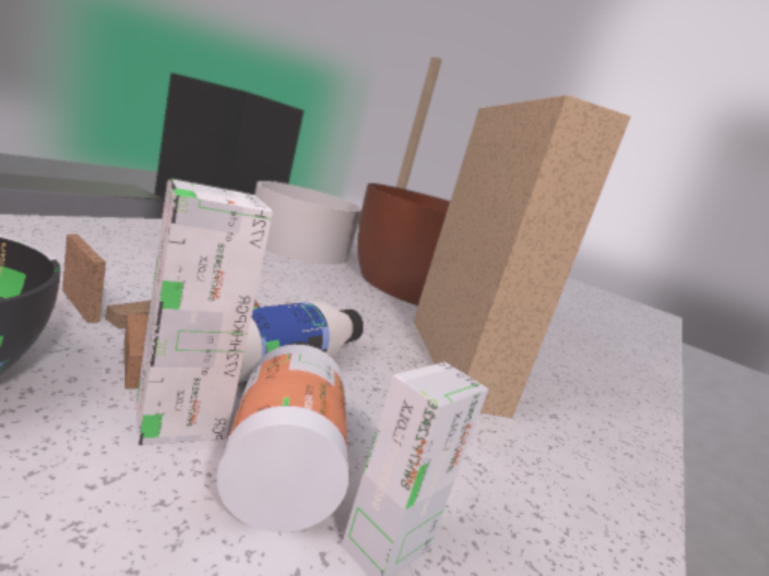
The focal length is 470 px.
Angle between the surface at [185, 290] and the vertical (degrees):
0
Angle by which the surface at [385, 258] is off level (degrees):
78
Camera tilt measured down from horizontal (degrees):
16
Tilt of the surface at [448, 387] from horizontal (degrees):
0
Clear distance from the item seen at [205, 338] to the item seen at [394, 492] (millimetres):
94
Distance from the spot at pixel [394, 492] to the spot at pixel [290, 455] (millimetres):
49
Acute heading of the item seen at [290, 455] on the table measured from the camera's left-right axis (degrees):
84
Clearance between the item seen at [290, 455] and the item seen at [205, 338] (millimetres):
4
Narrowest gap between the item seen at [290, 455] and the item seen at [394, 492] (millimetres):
6
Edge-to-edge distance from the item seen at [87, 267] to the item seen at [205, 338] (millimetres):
117
